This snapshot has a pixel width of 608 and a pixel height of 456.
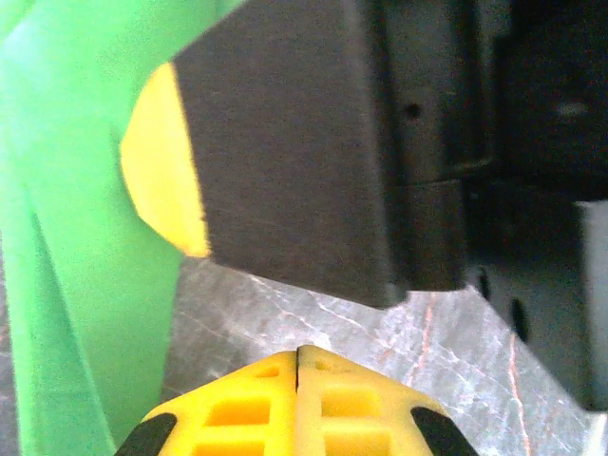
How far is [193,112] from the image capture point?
0.062 metres

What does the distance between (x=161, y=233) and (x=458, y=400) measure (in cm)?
13.7

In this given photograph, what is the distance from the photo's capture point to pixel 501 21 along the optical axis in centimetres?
5.4

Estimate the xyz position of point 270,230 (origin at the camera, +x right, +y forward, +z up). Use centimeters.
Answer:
(-0.5, 6.4, 0.0)

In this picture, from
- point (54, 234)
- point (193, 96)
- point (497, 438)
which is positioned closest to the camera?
point (193, 96)

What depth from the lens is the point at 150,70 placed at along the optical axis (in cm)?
10.4

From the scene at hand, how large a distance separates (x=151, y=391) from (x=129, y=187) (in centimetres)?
5.0

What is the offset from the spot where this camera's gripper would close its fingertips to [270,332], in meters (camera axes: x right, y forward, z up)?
(-0.010, 0.017, 0.004)

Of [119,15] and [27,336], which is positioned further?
[119,15]

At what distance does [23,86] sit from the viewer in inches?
3.43

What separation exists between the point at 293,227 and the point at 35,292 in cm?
6.2

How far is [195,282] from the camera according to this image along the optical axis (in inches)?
3.98

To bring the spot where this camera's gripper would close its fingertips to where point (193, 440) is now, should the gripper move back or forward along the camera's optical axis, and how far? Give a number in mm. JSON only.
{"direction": "back", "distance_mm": 37}

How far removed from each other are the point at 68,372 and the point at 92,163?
0.049 meters

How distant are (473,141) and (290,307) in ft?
0.244

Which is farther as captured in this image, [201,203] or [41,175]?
[41,175]

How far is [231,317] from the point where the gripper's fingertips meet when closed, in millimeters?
25

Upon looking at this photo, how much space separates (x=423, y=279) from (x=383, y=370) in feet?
0.252

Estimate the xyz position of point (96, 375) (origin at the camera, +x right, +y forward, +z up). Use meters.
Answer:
(-0.047, 0.085, -0.034)

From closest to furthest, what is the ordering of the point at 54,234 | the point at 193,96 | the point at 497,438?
the point at 193,96
the point at 54,234
the point at 497,438

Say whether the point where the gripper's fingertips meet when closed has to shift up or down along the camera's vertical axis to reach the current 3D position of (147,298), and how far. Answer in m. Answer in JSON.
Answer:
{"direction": "up", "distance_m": 0.017}

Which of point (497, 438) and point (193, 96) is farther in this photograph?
point (497, 438)

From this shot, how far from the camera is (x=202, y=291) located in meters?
0.102

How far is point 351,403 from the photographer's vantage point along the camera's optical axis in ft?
0.238

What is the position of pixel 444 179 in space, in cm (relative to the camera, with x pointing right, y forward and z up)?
(2.4, 6.1, 0.8)

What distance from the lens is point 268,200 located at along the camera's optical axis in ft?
0.207

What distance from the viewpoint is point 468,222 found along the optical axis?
0.065 metres
